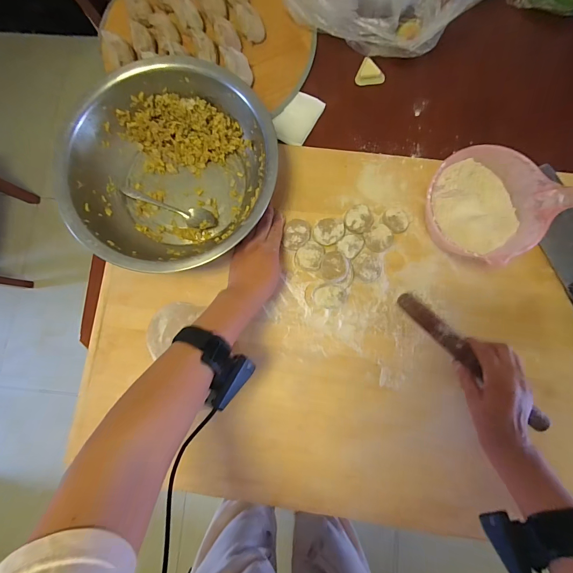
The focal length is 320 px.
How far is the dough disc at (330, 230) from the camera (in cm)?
50.1
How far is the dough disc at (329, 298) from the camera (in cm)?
48.6
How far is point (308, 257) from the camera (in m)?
0.491
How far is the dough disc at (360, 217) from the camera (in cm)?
49.9
